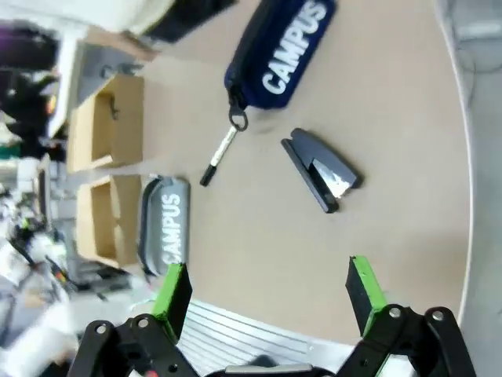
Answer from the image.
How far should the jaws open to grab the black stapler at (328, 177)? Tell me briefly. Edge to edge, the black stapler at (328, 177) spans 5.3 cm.
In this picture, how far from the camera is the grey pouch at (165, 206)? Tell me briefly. The depth of the grey pouch at (165, 206) is 56.8 cm.
